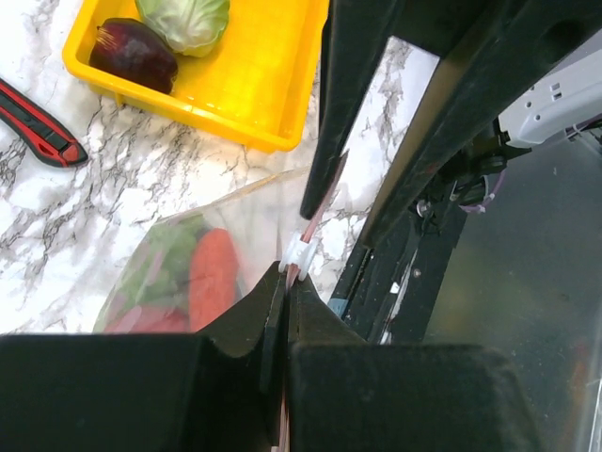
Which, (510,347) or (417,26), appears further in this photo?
(510,347)

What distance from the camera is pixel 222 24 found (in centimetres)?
42.0

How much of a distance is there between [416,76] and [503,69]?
0.571 meters

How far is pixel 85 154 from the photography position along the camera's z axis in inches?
15.00

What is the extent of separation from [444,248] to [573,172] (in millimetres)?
379

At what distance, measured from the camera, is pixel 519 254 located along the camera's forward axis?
621 millimetres

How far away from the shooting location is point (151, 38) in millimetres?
374

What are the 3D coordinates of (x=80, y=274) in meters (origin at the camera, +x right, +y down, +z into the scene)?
(-0.228, 0.045, 0.373)

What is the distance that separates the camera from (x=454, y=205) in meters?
0.581

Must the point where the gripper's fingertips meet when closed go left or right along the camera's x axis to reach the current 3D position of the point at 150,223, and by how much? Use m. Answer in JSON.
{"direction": "left", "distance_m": 0.163}

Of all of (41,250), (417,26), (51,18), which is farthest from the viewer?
(51,18)

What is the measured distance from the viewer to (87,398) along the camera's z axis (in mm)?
30

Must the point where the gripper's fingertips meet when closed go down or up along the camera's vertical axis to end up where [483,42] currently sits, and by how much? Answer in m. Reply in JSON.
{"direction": "up", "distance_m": 0.064}

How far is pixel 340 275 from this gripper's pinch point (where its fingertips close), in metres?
0.346

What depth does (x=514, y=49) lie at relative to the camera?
0.279 feet

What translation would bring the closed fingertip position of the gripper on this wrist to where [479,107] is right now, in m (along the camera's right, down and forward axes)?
(0.052, -0.051, -0.054)

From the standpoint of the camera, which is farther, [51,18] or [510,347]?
[510,347]

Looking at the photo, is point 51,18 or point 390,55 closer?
point 51,18

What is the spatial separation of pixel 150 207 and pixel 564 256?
70.1 centimetres

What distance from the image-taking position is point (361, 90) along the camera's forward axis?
100 millimetres

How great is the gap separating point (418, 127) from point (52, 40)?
0.454 meters

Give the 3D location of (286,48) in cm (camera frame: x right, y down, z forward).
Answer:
(-2.4, -25.2, 50.8)

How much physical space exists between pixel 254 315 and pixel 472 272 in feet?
1.827

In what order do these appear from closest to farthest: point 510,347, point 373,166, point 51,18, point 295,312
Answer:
point 295,312 → point 51,18 → point 373,166 → point 510,347

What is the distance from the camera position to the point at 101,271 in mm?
380

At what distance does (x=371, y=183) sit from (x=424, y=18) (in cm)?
40.9

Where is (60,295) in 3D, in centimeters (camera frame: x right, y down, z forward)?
(-24.2, 6.4, 36.3)
